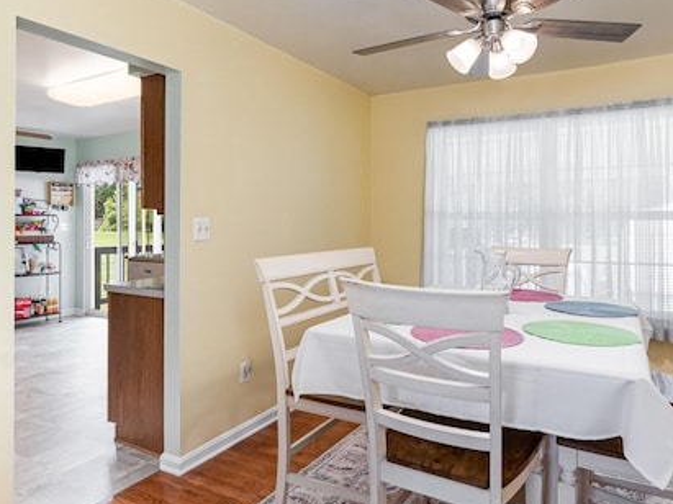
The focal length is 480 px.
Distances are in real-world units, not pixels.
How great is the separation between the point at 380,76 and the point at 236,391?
233cm

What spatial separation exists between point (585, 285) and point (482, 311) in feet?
7.88

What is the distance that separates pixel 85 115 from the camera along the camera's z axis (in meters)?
5.13

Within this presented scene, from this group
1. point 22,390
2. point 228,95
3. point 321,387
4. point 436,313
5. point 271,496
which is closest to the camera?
point 436,313

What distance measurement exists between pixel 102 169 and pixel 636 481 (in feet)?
20.8

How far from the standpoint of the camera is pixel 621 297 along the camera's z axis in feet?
9.87

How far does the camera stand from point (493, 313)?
1.12 m

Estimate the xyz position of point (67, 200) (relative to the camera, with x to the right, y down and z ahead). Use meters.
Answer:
(-3.50, -0.68, 6.51)

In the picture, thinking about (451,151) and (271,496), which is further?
(451,151)

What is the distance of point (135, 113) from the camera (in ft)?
16.5

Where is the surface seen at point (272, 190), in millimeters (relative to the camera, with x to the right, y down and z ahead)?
(-382, -378, 2964)

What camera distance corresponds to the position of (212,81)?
2.51 metres

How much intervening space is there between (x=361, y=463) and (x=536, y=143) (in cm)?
236

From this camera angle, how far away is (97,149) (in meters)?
6.44

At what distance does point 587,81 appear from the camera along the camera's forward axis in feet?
10.3

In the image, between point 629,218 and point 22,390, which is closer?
point 629,218

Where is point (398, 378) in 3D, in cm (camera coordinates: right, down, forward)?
(17, 34, 132)

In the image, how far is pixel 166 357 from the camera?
246 centimetres

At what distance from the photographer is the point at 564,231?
3.19 metres

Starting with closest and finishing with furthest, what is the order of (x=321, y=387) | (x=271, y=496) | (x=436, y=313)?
(x=436, y=313), (x=321, y=387), (x=271, y=496)

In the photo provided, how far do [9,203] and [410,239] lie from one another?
108 inches

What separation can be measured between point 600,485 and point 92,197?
6.59m
